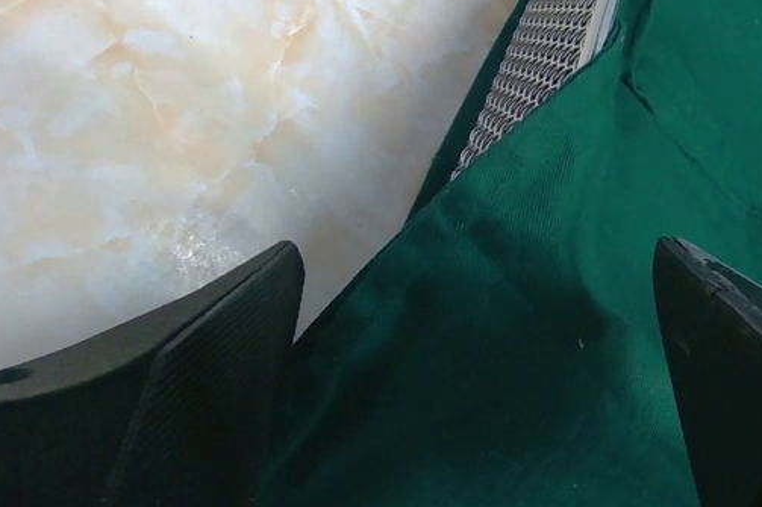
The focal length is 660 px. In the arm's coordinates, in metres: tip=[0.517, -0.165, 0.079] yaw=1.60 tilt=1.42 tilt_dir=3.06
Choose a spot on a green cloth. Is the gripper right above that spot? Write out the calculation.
Green cloth: pixel (477, 410)
Going straight down, the gripper lands at: (477, 254)
Error right in the picture ≈ 0.004 m
Error up in the picture ≈ -0.033 m
Picture right, in the arm's axes = (cos(yaw), sin(yaw)) = (cos(1.60), sin(1.60)) = (-0.029, 1.000)
Picture up, in the arm's axes = (-sin(yaw), cos(yaw)) = (-1.000, -0.029)
Move = error right × picture right + error up × picture up = 0.004 × (-0.029, 1.000) + (-0.033) × (-1.000, -0.029) = (0.033, 0.005) m
Goal = tip + move = (0.517, -0.165) + (0.033, 0.005) = (0.550, -0.160) m
Distance to move = √(0.033² + 0.005²) = 0.033 m
Lined up (within 0.02 m)? 0.033 ≥ 0.02, so no
